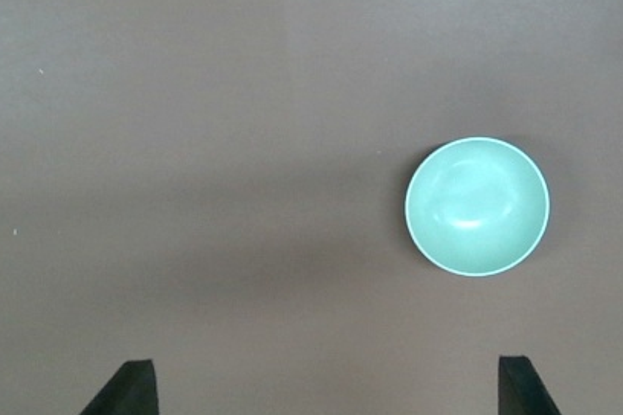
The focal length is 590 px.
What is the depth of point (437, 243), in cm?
59.5
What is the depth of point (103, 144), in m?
0.618
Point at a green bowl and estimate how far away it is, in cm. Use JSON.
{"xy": [477, 205], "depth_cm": 60.2}
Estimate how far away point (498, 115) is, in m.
0.597
